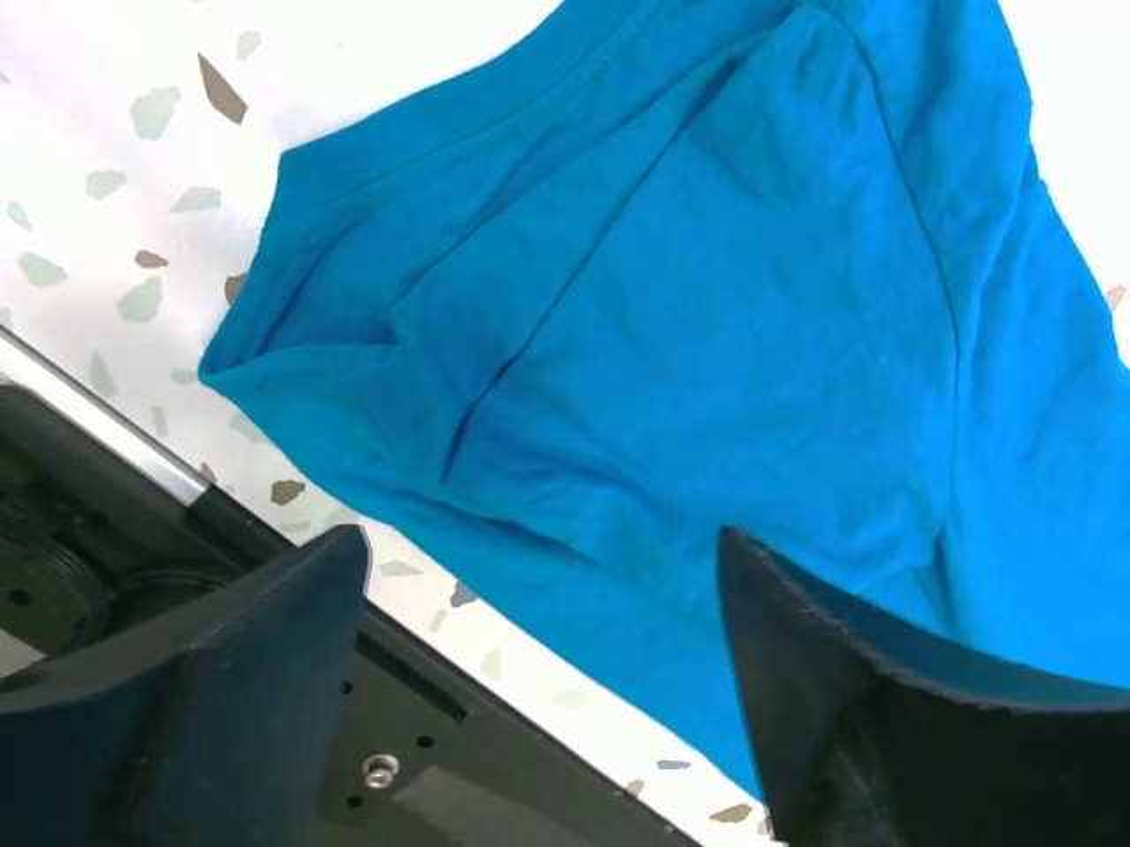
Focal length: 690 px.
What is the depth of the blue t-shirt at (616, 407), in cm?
23.8
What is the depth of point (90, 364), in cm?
21.2
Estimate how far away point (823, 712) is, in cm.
8.6
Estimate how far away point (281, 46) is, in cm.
18.9
